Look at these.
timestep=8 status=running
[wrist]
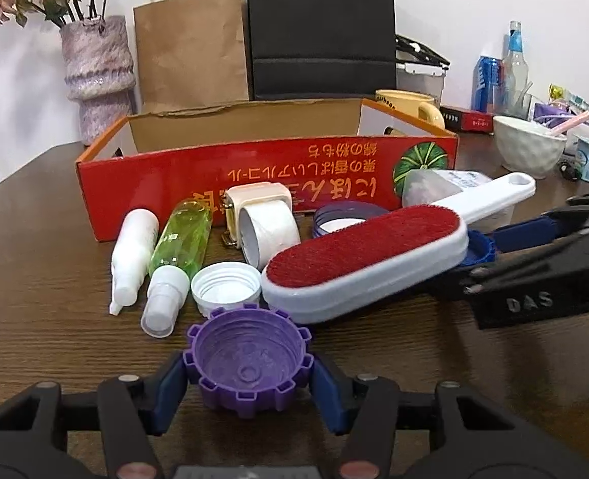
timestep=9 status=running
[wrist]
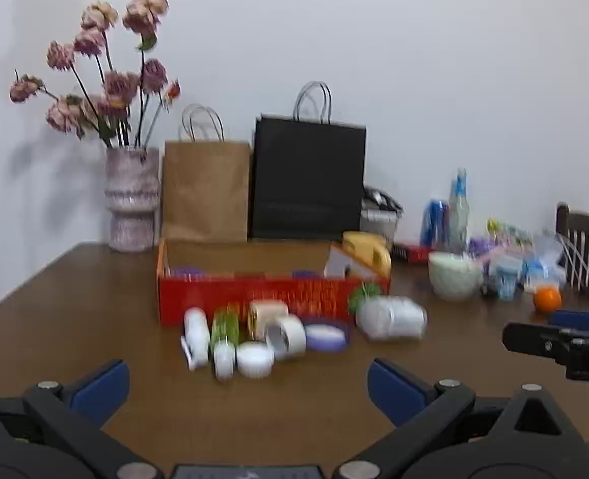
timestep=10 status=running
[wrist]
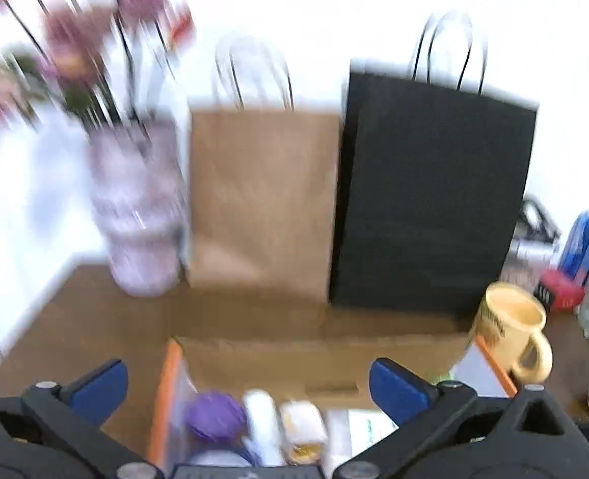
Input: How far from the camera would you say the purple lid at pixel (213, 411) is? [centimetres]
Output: 31.9
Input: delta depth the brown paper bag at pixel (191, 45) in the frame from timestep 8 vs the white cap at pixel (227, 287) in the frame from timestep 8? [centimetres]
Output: 39.2
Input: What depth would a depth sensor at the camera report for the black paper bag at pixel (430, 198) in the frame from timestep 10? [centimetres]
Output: 46.4
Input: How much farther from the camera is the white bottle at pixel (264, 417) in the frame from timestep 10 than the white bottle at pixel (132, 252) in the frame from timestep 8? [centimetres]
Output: 9.5
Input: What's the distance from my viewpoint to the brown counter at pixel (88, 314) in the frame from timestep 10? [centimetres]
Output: 45.7
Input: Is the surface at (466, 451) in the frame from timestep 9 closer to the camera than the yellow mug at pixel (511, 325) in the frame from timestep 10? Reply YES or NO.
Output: YES.
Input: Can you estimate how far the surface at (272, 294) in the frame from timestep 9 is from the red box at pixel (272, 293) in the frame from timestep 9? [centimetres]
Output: 0.3
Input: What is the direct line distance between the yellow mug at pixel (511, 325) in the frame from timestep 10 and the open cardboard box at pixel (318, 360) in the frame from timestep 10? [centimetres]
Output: 24.6
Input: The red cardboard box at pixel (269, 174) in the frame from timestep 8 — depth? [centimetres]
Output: 28.8
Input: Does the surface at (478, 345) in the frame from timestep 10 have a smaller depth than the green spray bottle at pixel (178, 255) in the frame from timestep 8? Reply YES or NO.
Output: NO.
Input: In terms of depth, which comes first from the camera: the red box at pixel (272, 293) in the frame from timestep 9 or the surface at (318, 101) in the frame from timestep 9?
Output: red box at pixel (272, 293) in the frame from timestep 9
